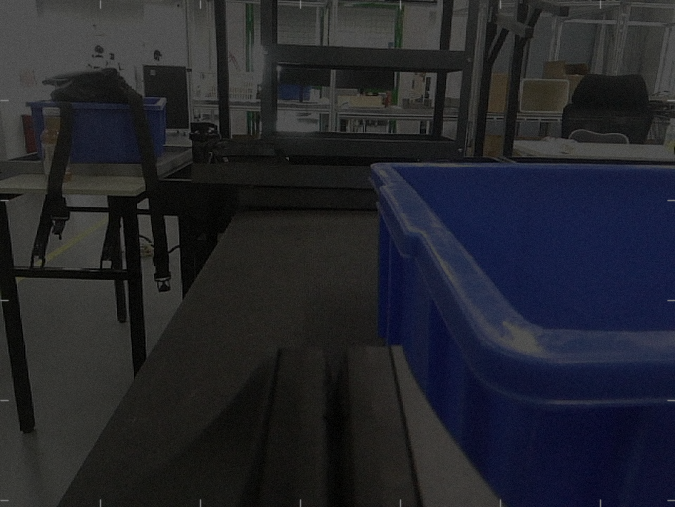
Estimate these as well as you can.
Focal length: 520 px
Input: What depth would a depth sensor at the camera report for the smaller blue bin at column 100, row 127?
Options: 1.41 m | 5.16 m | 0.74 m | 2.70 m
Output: 1.41 m
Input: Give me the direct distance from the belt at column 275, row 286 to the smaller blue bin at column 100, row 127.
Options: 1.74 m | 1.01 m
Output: 1.01 m
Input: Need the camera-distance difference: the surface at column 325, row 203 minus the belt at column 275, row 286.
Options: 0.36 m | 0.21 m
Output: 0.36 m
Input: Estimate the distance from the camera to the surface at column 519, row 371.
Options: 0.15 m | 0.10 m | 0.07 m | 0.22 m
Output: 0.15 m
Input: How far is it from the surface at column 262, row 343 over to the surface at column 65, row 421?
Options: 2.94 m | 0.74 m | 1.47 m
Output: 1.47 m
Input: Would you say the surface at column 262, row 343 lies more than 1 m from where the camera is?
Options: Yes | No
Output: No
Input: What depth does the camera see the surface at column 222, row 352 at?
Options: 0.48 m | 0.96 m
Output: 0.48 m
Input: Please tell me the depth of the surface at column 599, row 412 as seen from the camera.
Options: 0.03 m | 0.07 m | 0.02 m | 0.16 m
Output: 0.16 m
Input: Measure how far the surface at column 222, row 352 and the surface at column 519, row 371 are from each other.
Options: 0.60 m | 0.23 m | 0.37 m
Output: 0.37 m
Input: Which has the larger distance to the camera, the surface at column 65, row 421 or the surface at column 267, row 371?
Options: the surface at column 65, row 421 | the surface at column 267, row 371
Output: the surface at column 65, row 421
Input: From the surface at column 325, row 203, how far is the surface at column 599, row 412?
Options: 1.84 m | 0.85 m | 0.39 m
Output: 0.85 m
